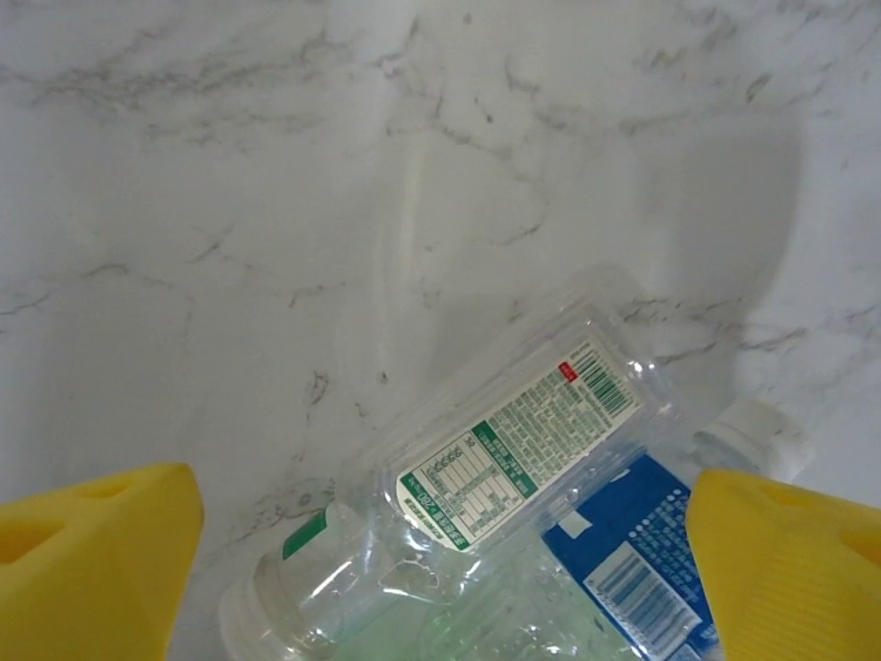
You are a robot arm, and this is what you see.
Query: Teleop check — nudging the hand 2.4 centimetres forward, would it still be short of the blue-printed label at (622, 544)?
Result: yep
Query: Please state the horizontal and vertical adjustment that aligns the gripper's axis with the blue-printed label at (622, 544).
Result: 5.4 centimetres right / 6.4 centimetres down
